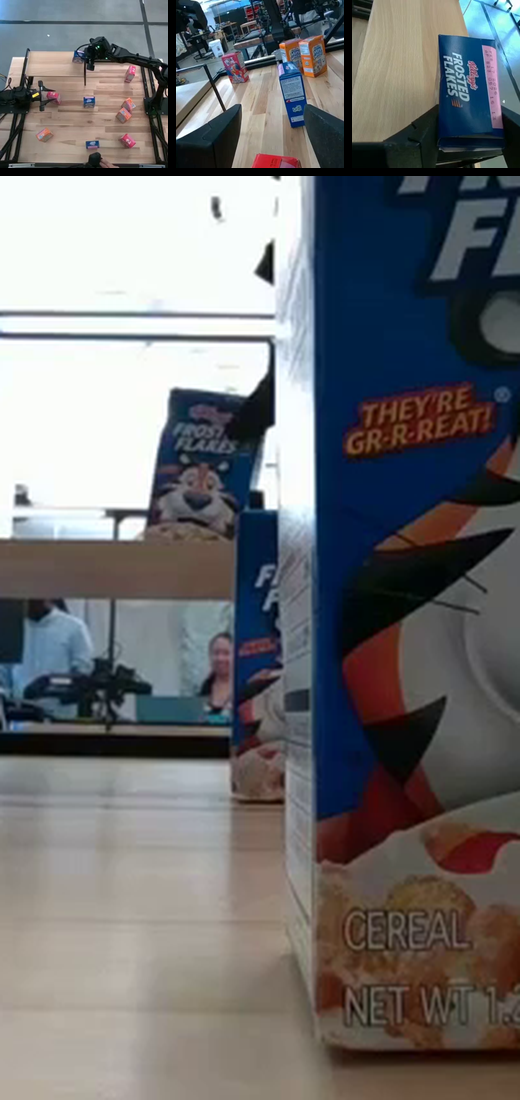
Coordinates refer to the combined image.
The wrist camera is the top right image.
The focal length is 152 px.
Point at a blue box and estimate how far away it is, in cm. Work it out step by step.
Location: (468, 101)
Edge pixels: (439, 93), (499, 93)
Size in pixels = 499 - 439 = 60 px
Actual size ≈ 3.5 cm
Depth = focal length · actual size / size in pixels = 152 · 3.5 / 60 = 8.9 cm
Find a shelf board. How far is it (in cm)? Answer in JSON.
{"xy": [392, 70], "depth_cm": 22.0}
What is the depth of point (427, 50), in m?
0.268
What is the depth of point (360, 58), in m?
0.212
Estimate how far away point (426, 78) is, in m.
0.235
